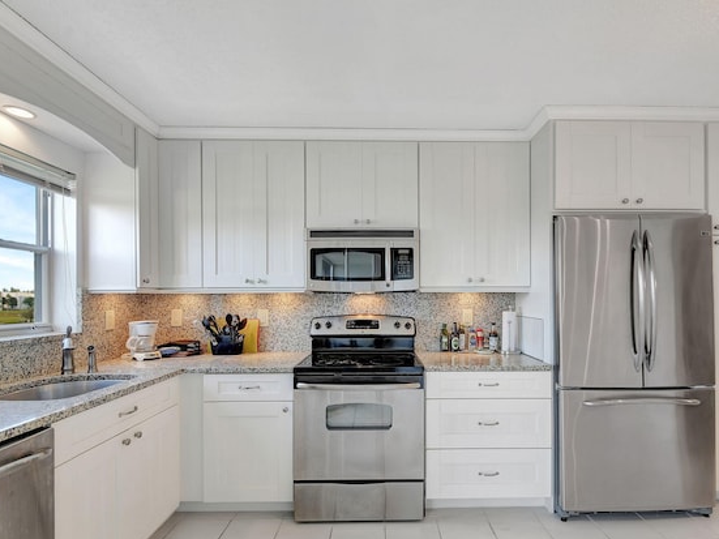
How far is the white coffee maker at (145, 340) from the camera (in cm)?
289.7
